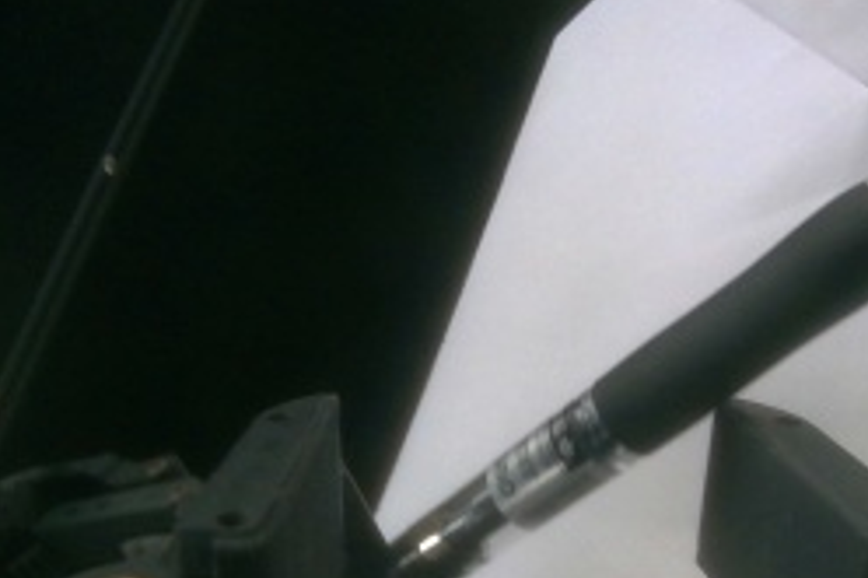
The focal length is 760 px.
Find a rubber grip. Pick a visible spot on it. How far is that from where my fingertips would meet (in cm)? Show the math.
Where the fingertips would meet: pixel (514, 444), depth ≈ 11.2 cm
Rubber grip: pixel (848, 250), depth ≈ 7.8 cm
Forward = object depth − fingertip depth = 7.8 − 11.2 = -3.4 cm
Right of the fingertips ≈ 3.2 cm
Down from the fingertips ≈ -2.2 cm
Distance = √(forward² + right² + down²) = √((-3.4)² + 3.2² + (-2.2)²) = 5.2 cm
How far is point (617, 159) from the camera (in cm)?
37.4
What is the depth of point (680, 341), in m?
0.09
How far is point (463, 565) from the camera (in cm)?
11.5
